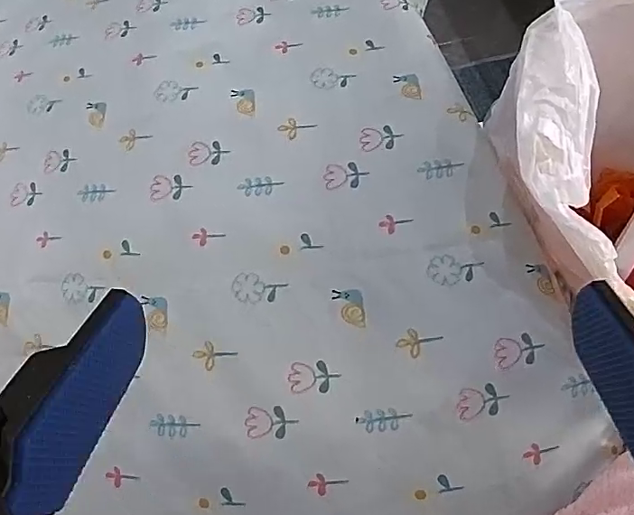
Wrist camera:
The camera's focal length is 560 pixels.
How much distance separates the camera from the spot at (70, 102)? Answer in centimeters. Approximately 33.0 centimeters.
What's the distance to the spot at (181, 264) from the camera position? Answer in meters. The depth is 0.285 meters.
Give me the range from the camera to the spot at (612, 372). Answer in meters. About 0.097 meters from the camera.
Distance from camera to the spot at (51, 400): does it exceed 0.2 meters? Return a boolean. false
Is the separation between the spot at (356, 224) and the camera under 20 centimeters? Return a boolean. false
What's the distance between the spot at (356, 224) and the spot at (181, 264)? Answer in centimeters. 9.3 centimeters
